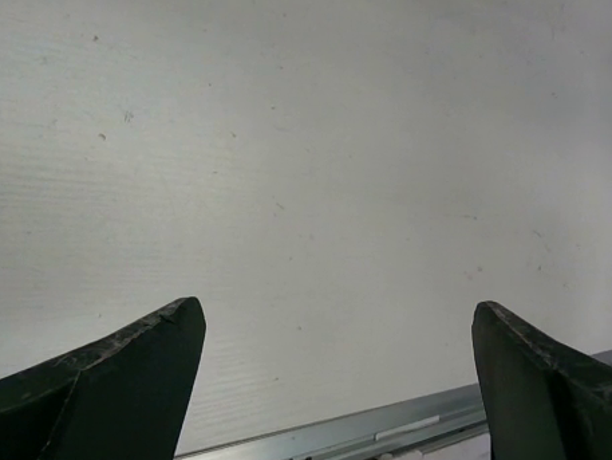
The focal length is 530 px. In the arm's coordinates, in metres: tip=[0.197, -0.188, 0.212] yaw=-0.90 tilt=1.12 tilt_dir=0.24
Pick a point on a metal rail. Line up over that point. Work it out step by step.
Metal rail: at (338, 441)
Spot straight below the gripper: (123, 300)
Error right in the picture ≈ 0.159 m
Error up in the picture ≈ -0.107 m
Picture right, in the arm's axes = (cos(yaw), sin(yaw)) = (cos(-0.90), sin(-0.90)) = (0.622, -0.783)
Picture up, in the arm's axes = (-sin(yaw), cos(yaw)) = (0.783, 0.622)
Move = error right * picture right + error up * picture up = 0.159 * (0.622, -0.783) + (-0.107) * (0.783, 0.622) = (0.015, -0.191) m
Goal = tip + move = (0.197, -0.188) + (0.015, -0.191) = (0.212, -0.379) m
Length of the move = sqrt(0.015^2 + (-0.191)^2) = 0.192 m
Lined up to begin with (within 0.02 m)? 0.192 >= 0.02, so no
